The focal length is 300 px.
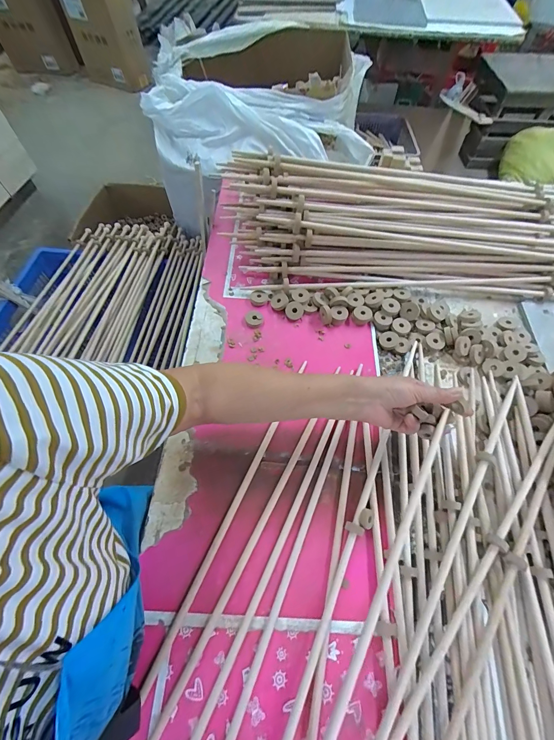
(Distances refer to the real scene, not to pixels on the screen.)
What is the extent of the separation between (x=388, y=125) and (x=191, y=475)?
1908 mm

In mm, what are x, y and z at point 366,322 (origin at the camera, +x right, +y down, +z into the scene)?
(172, -90, 573)

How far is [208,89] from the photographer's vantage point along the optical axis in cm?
70.7

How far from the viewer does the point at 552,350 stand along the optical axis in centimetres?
56.4

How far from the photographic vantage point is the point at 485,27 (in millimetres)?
1109

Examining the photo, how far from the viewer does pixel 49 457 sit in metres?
0.20

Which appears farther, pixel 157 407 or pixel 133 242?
pixel 133 242

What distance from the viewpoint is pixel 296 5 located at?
1.15 metres

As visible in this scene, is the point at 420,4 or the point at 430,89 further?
the point at 430,89

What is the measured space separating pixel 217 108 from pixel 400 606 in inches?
42.06

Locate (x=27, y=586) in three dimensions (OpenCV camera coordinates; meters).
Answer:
(-0.151, 0.131, 0.181)

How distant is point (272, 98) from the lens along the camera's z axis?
2.570 ft

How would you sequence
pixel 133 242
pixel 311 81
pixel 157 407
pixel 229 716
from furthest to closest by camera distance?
pixel 133 242, pixel 311 81, pixel 229 716, pixel 157 407

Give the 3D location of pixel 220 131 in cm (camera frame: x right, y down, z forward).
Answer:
(-14.5, -60.9, 76.3)

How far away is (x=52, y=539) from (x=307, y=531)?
314mm

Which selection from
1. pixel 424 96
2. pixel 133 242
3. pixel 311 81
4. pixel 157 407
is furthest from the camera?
pixel 424 96

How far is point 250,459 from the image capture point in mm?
465

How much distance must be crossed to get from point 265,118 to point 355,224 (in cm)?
44.9

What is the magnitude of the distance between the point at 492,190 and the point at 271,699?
91.3 centimetres

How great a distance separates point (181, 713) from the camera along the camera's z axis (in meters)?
0.34

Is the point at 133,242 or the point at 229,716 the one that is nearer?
the point at 229,716

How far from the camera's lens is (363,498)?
425 millimetres

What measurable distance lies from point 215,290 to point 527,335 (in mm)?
614
